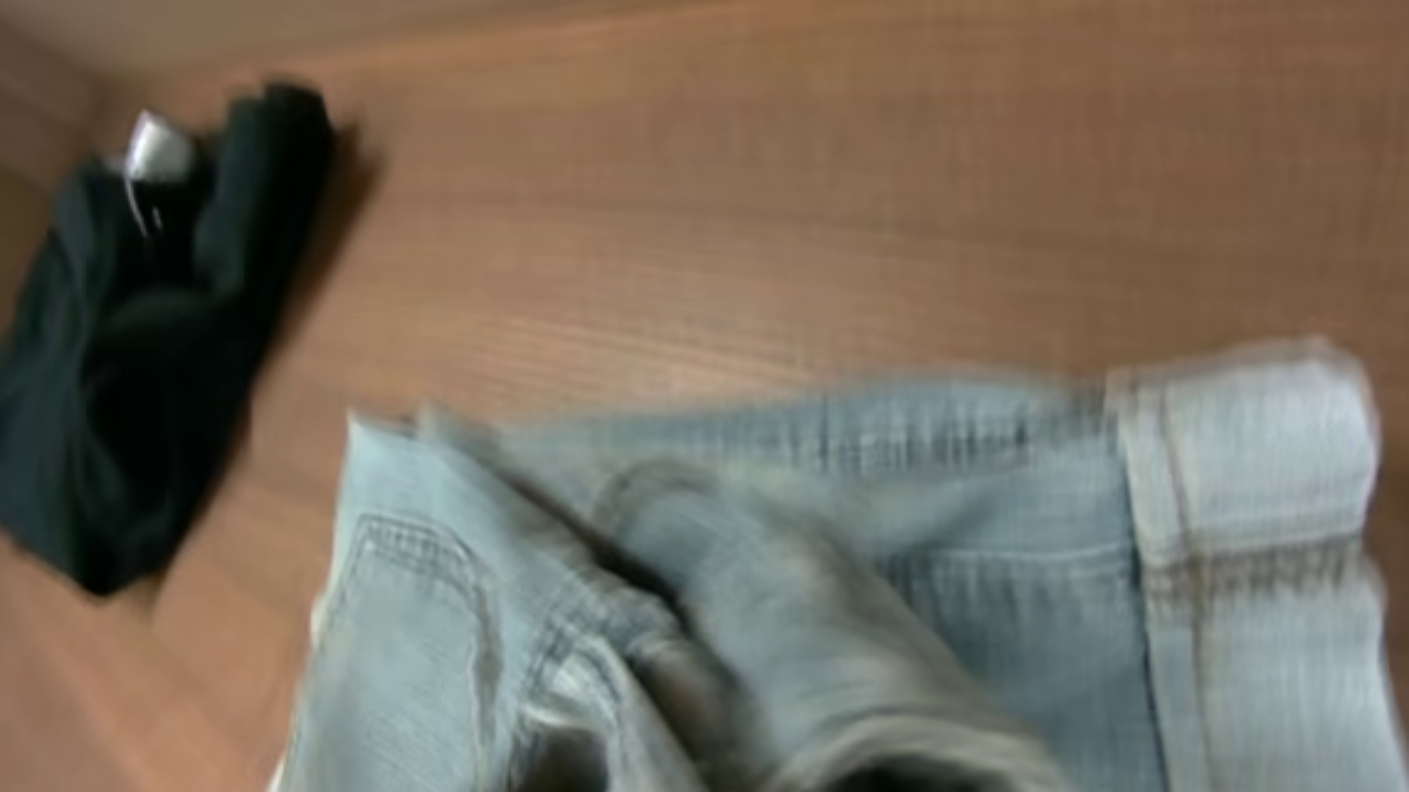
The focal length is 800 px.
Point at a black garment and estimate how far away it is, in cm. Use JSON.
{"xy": [90, 415], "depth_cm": 34.8}
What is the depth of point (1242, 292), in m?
0.172
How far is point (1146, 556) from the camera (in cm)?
15.8
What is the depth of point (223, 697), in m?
0.326
